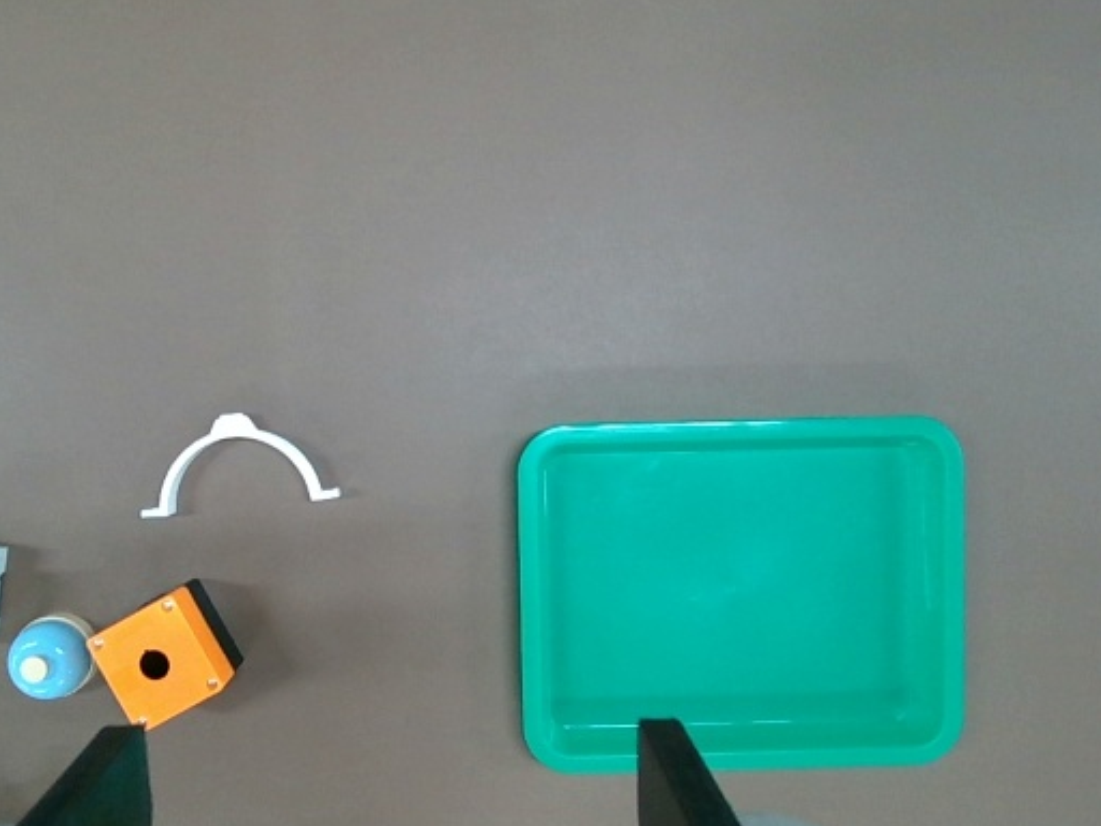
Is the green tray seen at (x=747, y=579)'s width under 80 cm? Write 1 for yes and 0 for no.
1
